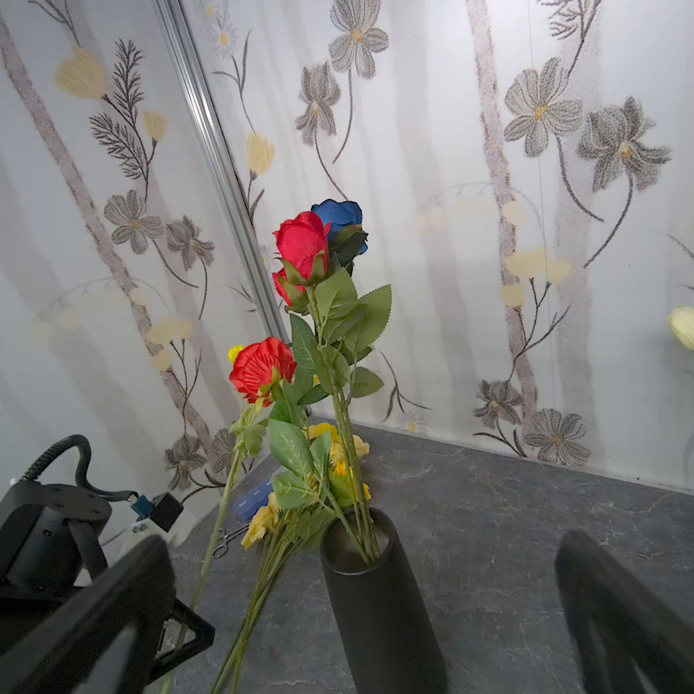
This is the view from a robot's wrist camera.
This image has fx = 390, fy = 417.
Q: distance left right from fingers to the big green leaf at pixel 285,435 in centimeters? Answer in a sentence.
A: In the left-right direction, the big green leaf at pixel 285,435 is displaced from the claw by 7.5 cm to the left.
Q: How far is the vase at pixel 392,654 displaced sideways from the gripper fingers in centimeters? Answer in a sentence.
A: The horizontal offset in the image from the tool tip to the vase at pixel 392,654 is 3.1 cm to the right.
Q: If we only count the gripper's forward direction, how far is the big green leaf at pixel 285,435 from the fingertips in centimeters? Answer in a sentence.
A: The approach-axis offset between the TCP and the big green leaf at pixel 285,435 is 25.0 cm.
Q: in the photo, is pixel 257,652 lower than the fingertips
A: Yes.
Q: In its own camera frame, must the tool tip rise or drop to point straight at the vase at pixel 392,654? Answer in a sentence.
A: To point right at the vase at pixel 392,654, the image-frame shift for the gripper is down.
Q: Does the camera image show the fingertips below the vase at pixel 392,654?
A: No.
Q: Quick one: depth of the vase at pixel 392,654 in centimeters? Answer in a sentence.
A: The camera is separated from the vase at pixel 392,654 by 35.0 cm.
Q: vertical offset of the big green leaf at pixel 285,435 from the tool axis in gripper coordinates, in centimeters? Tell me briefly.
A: Move 17.2 cm down.
